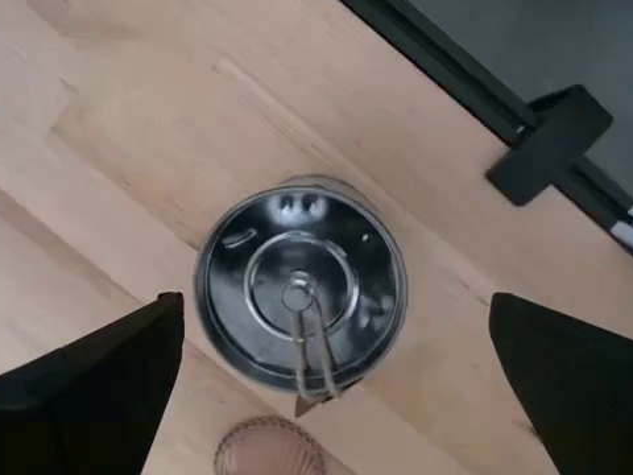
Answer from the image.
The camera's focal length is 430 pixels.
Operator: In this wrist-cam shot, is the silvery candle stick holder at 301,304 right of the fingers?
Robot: no
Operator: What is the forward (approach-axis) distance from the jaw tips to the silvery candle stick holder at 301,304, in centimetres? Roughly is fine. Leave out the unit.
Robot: 4
